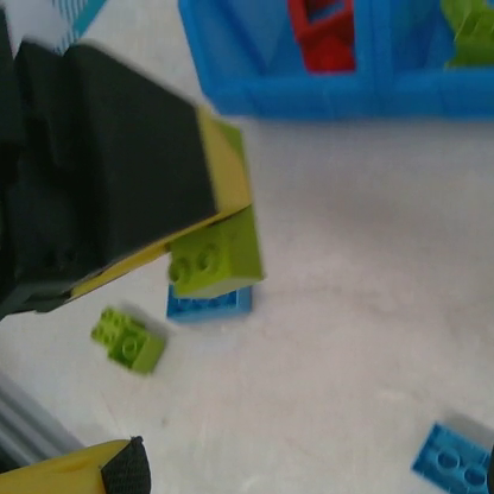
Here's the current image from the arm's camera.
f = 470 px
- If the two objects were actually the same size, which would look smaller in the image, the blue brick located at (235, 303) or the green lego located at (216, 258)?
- the blue brick
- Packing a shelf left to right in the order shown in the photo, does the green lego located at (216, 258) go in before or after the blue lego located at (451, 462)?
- before
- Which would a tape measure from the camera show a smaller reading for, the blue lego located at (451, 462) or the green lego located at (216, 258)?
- the green lego
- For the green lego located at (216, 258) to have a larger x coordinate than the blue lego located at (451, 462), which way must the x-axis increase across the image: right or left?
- left
